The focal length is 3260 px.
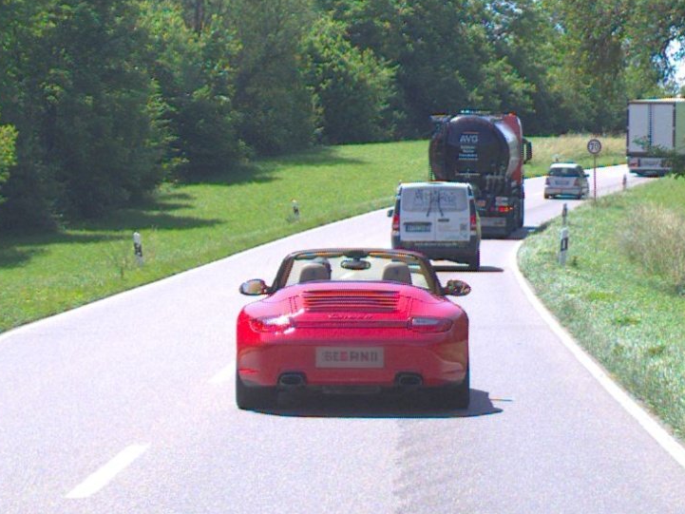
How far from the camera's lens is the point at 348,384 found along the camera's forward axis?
79.0 feet

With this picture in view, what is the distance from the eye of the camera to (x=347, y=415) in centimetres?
2473

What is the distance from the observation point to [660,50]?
70180 mm

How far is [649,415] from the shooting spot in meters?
25.0

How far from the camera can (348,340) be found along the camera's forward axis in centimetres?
2408

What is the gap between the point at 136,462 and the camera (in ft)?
66.8

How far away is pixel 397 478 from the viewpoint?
19.1 m

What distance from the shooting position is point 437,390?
24.5 metres

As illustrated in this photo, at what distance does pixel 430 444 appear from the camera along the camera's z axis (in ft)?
72.7
